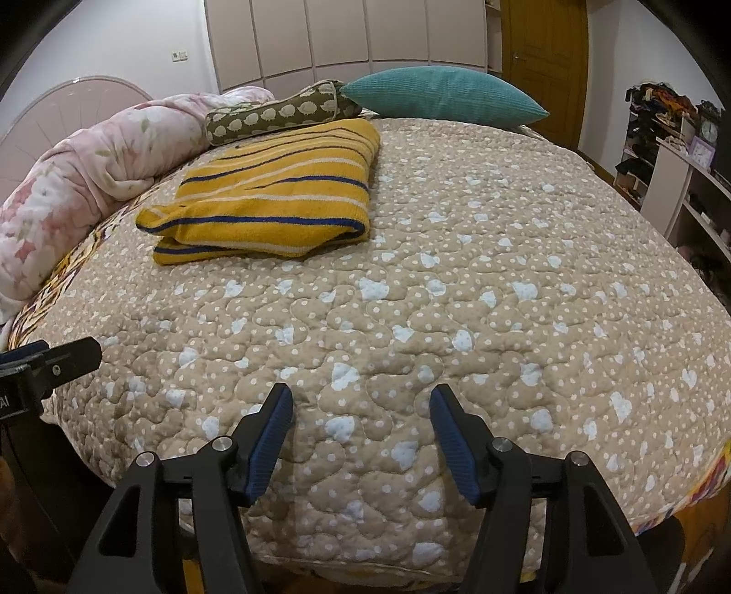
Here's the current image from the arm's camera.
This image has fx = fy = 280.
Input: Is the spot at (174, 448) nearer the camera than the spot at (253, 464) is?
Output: no
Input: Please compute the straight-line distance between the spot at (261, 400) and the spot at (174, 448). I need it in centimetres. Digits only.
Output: 6.0
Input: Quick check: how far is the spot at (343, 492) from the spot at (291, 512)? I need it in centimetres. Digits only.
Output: 2.6
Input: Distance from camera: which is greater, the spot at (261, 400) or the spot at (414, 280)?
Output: spot at (414, 280)
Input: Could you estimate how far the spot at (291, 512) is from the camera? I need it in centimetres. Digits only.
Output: 9.9
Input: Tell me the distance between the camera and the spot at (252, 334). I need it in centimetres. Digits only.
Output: 15.4
